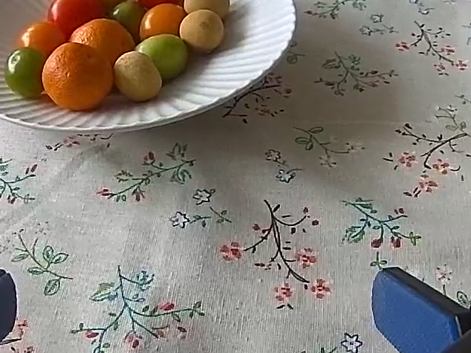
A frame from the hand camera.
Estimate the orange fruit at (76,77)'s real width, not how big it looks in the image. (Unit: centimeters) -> approximately 3.5 centimeters
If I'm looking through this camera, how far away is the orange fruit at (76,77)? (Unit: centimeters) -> approximately 26.9 centimeters
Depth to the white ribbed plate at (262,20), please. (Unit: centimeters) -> approximately 32.3 centimeters
